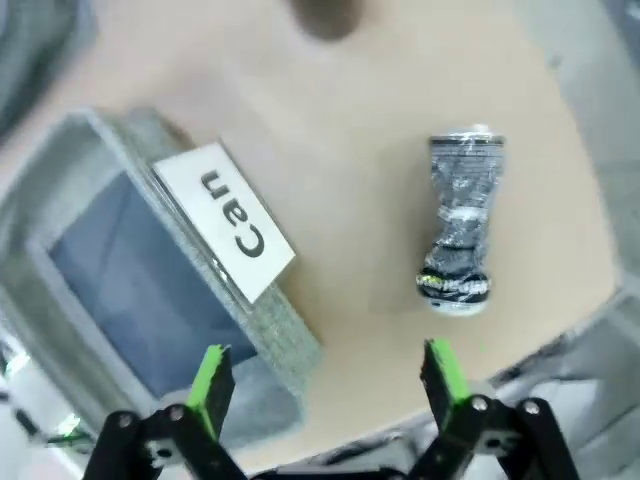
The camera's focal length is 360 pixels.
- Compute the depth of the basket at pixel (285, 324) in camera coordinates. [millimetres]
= 264
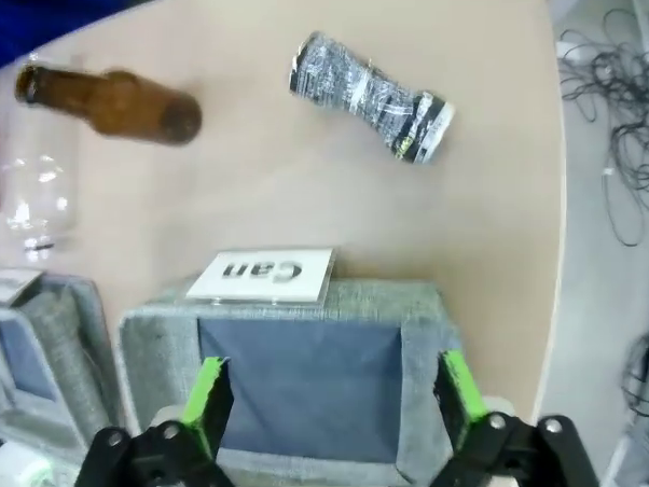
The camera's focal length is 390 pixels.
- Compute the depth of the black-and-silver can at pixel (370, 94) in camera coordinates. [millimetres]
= 279
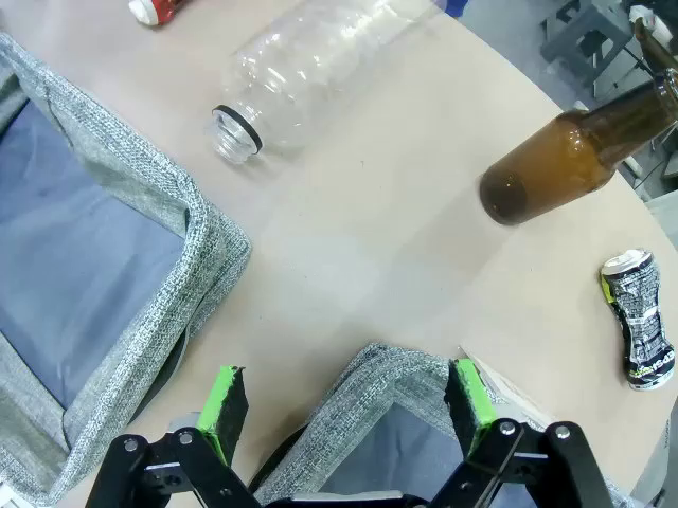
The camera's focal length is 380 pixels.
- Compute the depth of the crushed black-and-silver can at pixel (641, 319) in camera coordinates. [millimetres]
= 269
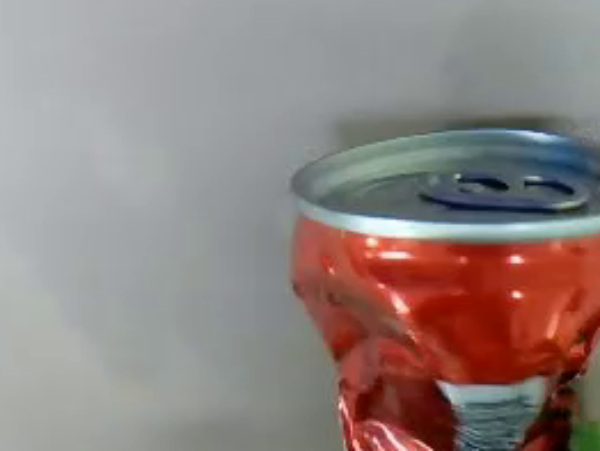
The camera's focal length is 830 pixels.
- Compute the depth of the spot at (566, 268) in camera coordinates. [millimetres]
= 106
